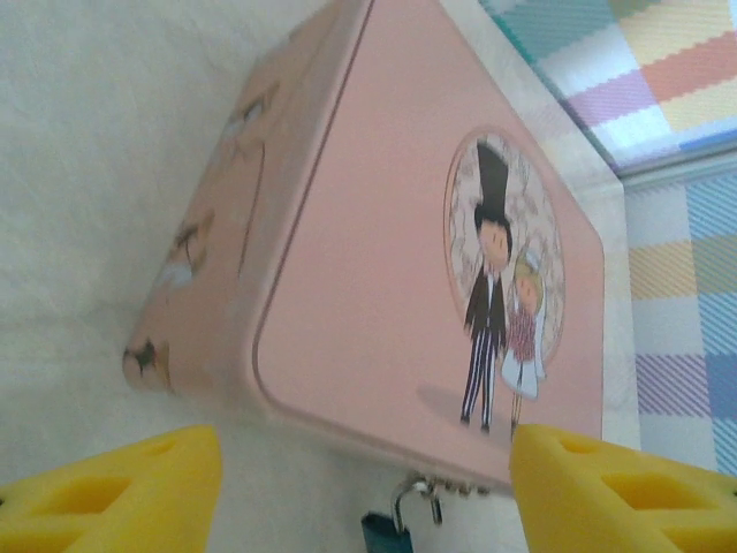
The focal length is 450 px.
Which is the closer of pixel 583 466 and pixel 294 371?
pixel 583 466

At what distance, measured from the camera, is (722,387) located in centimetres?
62.2

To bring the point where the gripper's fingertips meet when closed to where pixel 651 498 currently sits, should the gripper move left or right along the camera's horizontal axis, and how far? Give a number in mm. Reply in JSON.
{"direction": "right", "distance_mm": 45}

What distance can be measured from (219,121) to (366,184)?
100mm

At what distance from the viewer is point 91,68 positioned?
167mm

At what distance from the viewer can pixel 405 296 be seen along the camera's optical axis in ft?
0.488

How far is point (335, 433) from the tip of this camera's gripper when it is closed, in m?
0.032

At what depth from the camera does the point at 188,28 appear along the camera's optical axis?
19.8 cm

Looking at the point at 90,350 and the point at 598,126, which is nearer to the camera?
the point at 90,350

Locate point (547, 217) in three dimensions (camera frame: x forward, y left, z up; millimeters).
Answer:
(241, -99, 33)

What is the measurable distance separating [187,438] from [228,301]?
45 mm

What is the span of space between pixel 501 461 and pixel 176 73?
0.208 metres

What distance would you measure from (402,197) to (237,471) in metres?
0.132

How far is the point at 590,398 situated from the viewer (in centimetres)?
25.4

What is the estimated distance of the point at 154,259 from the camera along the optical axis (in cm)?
17.5

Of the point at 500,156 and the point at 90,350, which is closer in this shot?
the point at 90,350

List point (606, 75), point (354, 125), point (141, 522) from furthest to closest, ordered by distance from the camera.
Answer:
1. point (606, 75)
2. point (354, 125)
3. point (141, 522)

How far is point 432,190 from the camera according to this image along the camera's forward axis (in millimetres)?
167

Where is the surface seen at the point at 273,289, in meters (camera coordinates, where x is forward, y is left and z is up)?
(0.113, 0.022, -0.003)

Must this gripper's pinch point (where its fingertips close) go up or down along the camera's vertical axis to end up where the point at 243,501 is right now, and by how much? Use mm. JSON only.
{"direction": "down", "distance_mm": 59}

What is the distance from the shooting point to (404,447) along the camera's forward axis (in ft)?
0.456

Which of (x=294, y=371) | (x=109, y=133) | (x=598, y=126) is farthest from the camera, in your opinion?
(x=598, y=126)

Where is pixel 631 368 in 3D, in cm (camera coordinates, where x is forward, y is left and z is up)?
(63.1, -38.0, -12.7)

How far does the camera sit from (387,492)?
0.824 ft

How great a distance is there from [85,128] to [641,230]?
31.80 inches

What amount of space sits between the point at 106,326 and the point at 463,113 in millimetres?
162

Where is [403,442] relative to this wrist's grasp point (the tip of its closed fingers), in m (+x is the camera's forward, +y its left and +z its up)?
(0.046, -0.012, -0.015)
